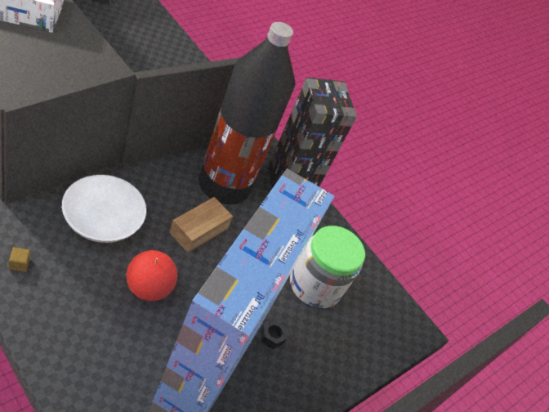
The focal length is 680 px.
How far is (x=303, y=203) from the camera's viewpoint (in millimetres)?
700

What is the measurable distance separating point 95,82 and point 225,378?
1.505 feet

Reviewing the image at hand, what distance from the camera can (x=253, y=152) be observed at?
99.5 cm

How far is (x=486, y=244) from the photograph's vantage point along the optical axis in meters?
2.185

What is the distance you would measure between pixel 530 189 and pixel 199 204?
1.689 meters

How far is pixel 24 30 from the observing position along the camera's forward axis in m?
0.925

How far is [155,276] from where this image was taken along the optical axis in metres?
0.891

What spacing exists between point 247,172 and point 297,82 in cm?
144.5

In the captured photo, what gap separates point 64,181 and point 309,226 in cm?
48.4

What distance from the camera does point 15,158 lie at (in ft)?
2.955

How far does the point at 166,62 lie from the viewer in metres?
1.252

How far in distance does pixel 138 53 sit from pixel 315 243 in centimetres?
54.0

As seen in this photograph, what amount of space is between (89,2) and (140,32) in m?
0.120

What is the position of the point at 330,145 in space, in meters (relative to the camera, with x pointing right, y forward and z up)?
(0.084, 1.027, 0.091)

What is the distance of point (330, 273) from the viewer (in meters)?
0.945

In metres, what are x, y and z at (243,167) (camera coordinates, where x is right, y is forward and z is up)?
(-0.046, 1.018, 0.057)

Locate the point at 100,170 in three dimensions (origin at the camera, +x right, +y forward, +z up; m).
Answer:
(-0.271, 1.049, 0.055)

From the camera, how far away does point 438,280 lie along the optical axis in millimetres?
2029
